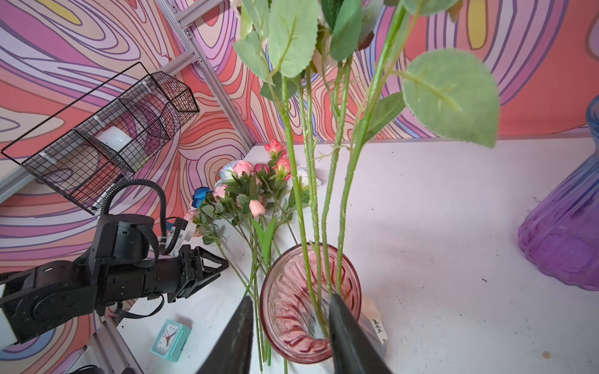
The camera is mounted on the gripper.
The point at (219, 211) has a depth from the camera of six hundred nine millimetres.
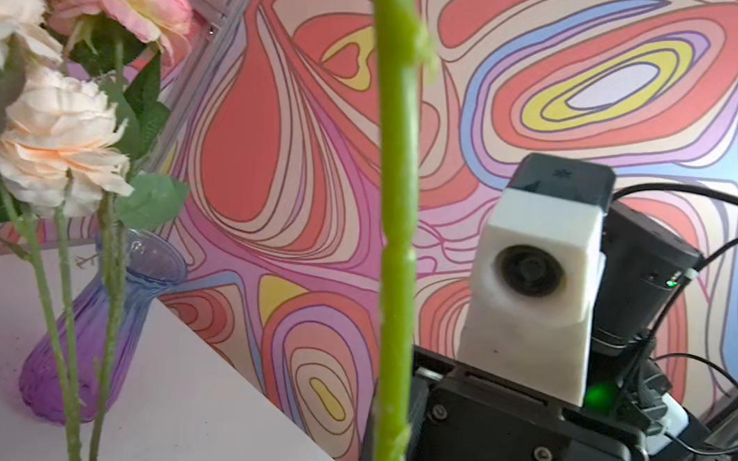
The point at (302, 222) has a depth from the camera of eight hundred forty-seven millimetres.
